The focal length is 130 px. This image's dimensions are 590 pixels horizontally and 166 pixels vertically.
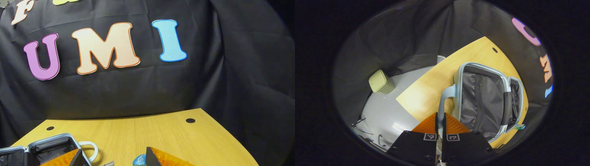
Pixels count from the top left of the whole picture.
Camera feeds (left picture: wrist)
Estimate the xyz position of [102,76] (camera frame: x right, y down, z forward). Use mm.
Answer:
(-247, -41, 680)

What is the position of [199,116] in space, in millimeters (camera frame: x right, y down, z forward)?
(334, 214, 728)

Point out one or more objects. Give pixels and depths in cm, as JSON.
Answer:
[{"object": "blue cap", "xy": [138, 160], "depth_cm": 26.6}, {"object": "suitcase", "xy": [44, 155], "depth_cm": 32.2}, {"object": "worktop", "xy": [137, 134], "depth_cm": 57.2}]

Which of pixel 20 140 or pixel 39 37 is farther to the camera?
pixel 39 37

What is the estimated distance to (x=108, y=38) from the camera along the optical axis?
0.673 meters

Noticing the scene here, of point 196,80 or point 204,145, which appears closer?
point 204,145

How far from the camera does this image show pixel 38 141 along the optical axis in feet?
1.126

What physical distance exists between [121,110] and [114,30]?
1.801 ft

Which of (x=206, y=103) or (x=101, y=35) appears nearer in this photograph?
(x=101, y=35)

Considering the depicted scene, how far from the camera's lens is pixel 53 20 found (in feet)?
1.862

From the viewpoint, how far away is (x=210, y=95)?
32.96 inches

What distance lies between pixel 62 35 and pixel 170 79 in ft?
2.350

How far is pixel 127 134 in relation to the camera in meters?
0.579

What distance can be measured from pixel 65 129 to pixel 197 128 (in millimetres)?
743

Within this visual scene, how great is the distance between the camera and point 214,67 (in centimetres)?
82.7

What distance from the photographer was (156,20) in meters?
0.725

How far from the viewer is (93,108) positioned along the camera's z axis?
720mm

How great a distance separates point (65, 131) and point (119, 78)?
473mm
